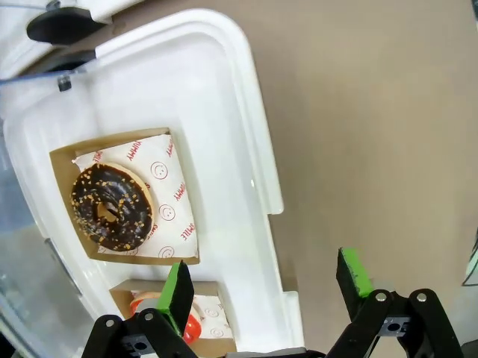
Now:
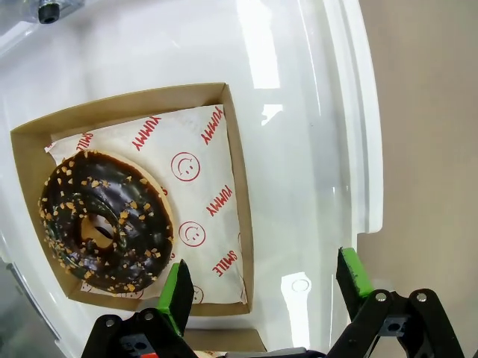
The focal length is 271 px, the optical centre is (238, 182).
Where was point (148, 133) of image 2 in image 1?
[135, 150]
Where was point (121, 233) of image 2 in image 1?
[120, 212]
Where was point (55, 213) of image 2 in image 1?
[81, 202]
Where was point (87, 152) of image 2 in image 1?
[99, 164]
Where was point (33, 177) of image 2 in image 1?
[65, 179]
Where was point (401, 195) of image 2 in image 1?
[312, 187]
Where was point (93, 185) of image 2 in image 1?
[103, 184]
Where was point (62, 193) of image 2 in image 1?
[85, 189]
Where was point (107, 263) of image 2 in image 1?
[113, 231]
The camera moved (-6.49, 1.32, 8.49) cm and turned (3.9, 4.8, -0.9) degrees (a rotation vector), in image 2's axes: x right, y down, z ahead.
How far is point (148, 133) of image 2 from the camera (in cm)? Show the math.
Match in image 1: (135, 150)
Lens distortion: too large to triangulate
Depth ≈ 15.2 cm
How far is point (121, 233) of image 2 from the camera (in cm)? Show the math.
Match in image 1: (120, 212)
Lens distortion: too large to triangulate
Depth ≈ 14.0 cm
